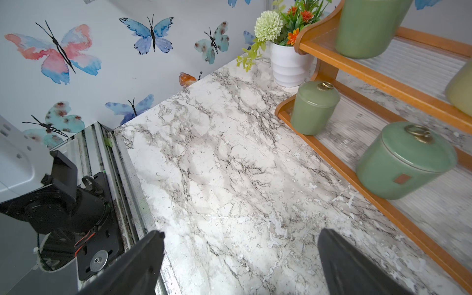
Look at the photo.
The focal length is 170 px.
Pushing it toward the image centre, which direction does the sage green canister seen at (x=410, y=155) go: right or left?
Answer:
left
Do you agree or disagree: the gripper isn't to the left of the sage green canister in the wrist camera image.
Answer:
disagree
